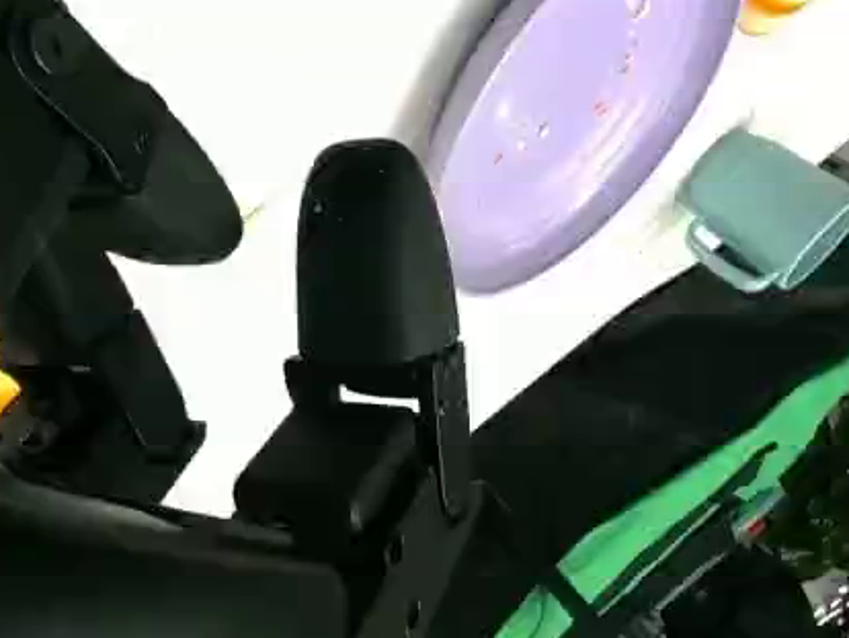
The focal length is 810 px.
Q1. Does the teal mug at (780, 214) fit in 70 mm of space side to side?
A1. no

